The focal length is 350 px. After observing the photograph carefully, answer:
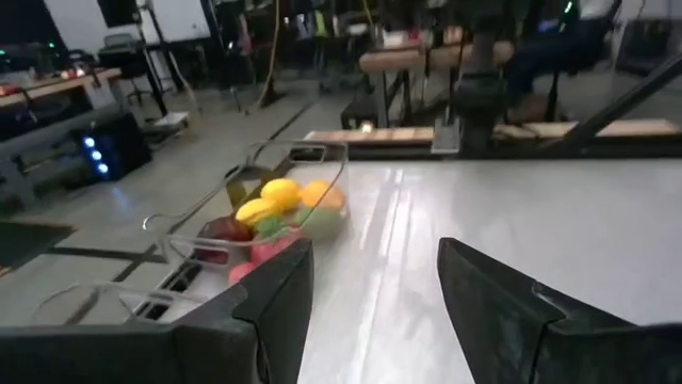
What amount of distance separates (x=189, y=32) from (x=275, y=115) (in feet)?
5.305

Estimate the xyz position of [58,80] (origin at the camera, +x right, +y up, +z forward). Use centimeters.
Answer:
(-233.7, 93.5, 278.4)

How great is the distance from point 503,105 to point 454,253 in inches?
22.74

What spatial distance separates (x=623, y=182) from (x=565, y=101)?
335.8 centimetres

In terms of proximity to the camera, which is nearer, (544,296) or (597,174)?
(544,296)

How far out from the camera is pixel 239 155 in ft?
10.558

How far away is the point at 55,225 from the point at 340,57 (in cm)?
356.8

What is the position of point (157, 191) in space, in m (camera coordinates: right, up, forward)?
(-1.501, 0.029, 2.751)

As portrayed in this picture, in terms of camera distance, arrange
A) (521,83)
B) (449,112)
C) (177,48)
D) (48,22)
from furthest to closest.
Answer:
(177,48) > (48,22) > (521,83) > (449,112)

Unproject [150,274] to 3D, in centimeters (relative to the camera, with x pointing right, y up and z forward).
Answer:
(-103.7, -42.6, 183.5)

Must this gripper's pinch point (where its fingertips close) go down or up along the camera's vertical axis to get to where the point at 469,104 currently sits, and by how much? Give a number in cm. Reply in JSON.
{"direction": "up", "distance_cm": 17.7}

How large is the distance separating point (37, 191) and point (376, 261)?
369.0 cm

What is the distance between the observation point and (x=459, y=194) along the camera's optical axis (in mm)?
550

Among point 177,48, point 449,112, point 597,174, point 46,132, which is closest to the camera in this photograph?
point 597,174

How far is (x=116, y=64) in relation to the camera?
11.256ft

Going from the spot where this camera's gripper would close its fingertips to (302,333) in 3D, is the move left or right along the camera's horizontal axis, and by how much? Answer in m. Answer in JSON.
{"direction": "left", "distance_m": 0.021}

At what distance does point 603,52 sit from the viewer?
2.108 meters

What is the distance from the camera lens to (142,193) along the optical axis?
276.8 centimetres

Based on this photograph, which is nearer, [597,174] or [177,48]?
[597,174]

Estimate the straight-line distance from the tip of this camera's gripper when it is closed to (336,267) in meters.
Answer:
0.337

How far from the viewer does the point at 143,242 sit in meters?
2.128

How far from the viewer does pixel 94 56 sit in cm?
328.3

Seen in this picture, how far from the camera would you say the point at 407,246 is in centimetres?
45.6

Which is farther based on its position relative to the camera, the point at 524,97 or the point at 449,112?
the point at 524,97

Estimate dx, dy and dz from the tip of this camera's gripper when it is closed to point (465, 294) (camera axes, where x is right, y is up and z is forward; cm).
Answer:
(2.0, -0.6, -2.4)

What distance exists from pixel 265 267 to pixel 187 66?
18.088ft

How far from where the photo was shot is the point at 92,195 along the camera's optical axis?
2.852m
